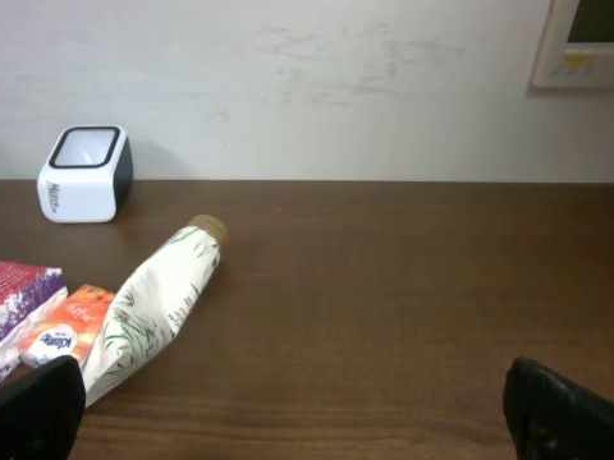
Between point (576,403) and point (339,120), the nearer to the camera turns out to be point (576,403).
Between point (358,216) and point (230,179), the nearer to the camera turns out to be point (358,216).
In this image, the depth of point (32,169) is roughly 60.7 cm.
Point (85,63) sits 53.9 cm from the camera.
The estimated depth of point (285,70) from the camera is 55.6 cm.
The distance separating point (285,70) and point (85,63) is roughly 27.0 cm.
